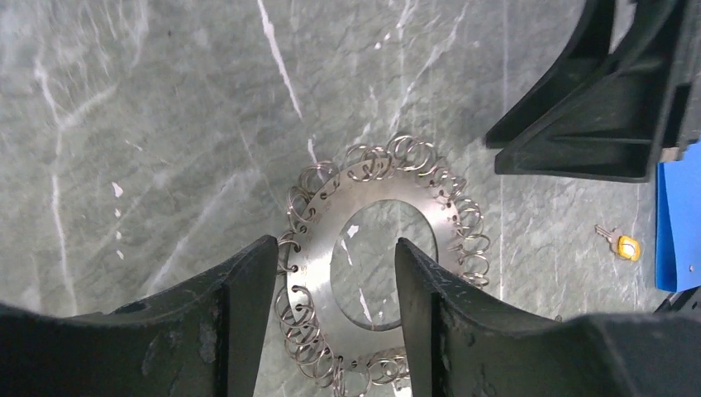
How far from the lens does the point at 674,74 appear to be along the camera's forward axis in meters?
0.17

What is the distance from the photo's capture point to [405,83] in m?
0.24

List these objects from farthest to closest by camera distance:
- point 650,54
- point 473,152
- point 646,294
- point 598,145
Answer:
point 646,294 → point 473,152 → point 598,145 → point 650,54

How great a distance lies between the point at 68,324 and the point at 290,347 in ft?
0.60

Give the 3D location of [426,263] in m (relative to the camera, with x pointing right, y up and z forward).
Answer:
(0.023, -0.019, 0.109)

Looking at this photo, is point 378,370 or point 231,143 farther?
point 378,370

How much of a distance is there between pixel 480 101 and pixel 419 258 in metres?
0.21

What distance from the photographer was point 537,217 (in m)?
0.32

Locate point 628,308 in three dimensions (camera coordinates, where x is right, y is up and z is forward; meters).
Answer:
(0.312, -0.121, 0.394)

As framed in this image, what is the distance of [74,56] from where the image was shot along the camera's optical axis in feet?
0.52

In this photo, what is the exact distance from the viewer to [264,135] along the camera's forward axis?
0.20 meters

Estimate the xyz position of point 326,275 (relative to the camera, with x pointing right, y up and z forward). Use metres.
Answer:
(-0.014, -0.045, 0.218)

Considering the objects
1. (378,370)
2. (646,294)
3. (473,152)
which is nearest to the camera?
(378,370)

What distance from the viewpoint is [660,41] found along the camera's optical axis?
17.1 cm

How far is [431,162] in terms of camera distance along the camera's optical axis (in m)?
0.26

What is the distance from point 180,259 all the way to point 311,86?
120 millimetres

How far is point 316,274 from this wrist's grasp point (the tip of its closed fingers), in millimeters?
71

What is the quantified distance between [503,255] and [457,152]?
0.10 meters

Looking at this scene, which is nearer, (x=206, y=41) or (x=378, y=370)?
(x=206, y=41)

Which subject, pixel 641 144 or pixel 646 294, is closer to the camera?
pixel 641 144

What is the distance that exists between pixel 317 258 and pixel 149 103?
0.396 ft

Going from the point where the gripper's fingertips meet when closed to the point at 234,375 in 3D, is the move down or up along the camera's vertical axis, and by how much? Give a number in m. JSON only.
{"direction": "down", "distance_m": 0.028}

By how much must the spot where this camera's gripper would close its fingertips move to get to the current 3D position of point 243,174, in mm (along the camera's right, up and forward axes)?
(-52, 31, 45)

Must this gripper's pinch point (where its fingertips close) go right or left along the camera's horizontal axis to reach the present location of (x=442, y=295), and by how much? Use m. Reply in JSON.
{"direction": "right", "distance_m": 0.028}

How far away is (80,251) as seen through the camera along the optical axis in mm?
160

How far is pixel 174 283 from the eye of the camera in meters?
0.18

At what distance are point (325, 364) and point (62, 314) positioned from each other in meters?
0.14
